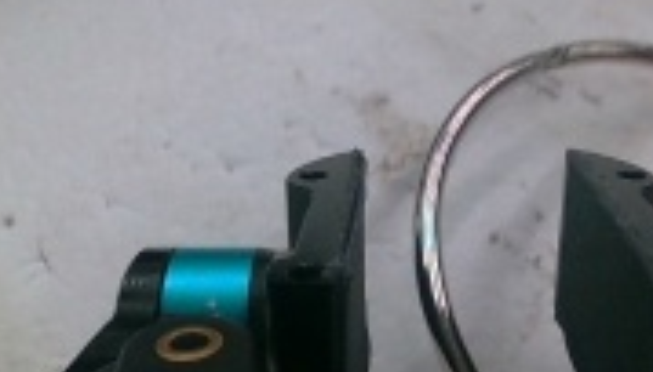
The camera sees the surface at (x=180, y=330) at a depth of 2.9 in.
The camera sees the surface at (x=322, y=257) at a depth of 3.0 in.
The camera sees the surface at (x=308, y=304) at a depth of 2.9 in.
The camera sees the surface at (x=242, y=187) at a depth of 5.3 in.
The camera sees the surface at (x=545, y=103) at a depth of 5.7 in.
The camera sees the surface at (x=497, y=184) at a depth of 5.3 in.
